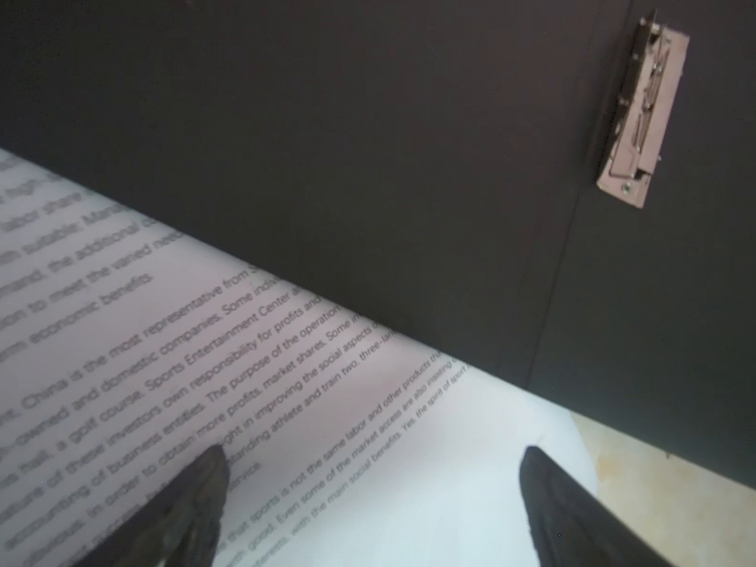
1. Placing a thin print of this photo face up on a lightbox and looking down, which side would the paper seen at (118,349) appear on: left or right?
left
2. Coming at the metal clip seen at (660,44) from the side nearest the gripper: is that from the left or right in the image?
left
